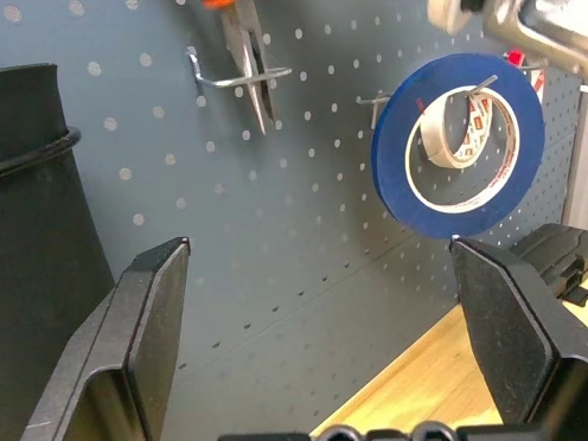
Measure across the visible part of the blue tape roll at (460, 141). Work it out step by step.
Real size ≈ 13.0 cm
Edges: (411, 228), (506, 62)
Size in pixels = sqrt((506 - 411)^2 + (228 - 62)^2) = 191 px
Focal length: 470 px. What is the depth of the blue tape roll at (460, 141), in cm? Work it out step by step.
Depth = focal length * real size / size in pixels = 470 * 13.0 / 191 = 32.0 cm
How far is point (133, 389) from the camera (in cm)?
8.3
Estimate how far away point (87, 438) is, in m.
0.075
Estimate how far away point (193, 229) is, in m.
0.249
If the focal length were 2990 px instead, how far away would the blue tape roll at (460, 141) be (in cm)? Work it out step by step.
Depth = focal length * real size / size in pixels = 2990 * 13.0 / 191 = 203.5 cm
